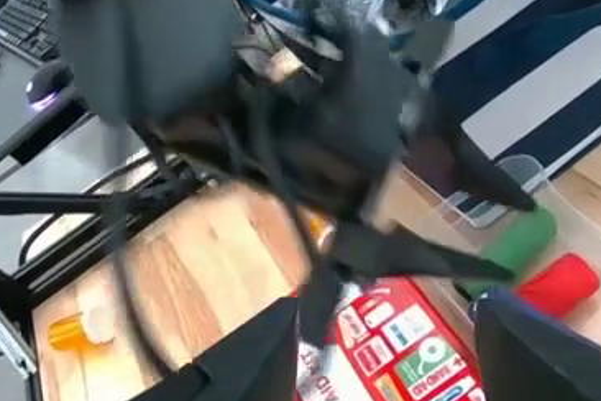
The green cylinder at (521, 242) lands on which side, left or right, if the image is flipped top-to-bottom?
right
If a wipe transition reveals the image starting from the left edge, is the gripper revealed after or before the red cylinder at (559, 278)?
before
If the green cylinder at (521, 242) were pushed farther away from the gripper in the camera view, which side of the gripper would it end up on, left or right?
right
